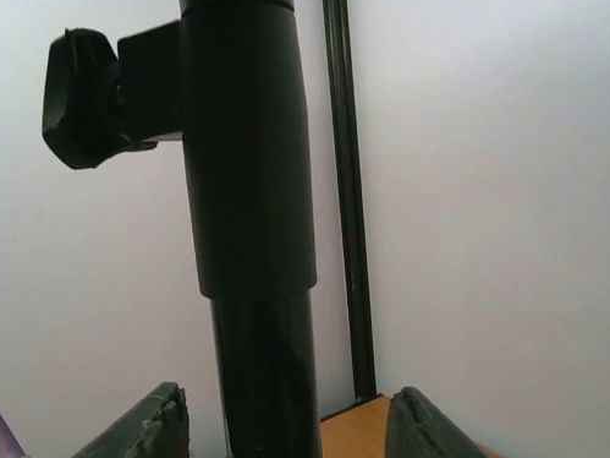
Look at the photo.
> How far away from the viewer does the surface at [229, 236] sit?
around 8.5 centimetres
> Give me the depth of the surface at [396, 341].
around 79.8 centimetres
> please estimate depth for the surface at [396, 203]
around 75.2 centimetres
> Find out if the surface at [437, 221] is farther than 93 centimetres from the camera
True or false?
false
